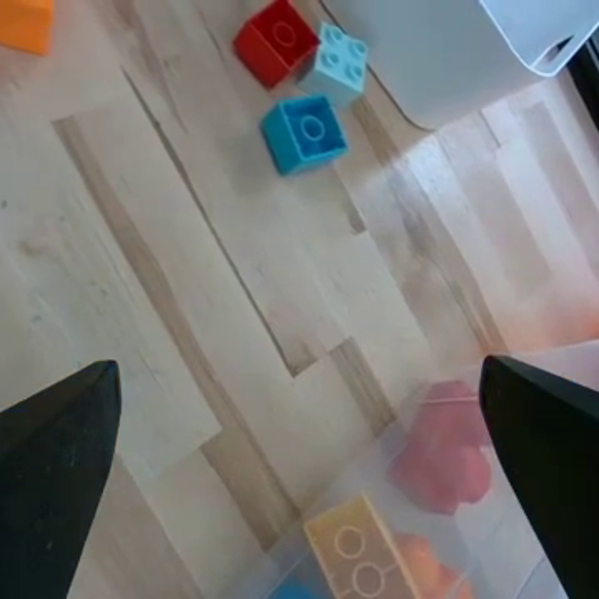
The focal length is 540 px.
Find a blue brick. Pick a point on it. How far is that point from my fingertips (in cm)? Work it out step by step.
Where the fingertips would meet: pixel (316, 389), depth: about 10.9 cm
Blue brick: pixel (301, 125), depth: about 27.0 cm
Ahead = object depth - fingertip depth = 27.0 - 10.9 = 16.1 cm
Right of the fingertips: about 0.9 cm
Down from the fingertips: about -10.4 cm
Distance = sqrt(ahead^2 + right^2 + down^2) = sqrt(16.1^2 + 0.9^2 + (-10.4)^2) = 19.2 cm
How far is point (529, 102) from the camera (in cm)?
40.5
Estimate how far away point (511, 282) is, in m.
0.355
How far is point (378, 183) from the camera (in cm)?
31.6
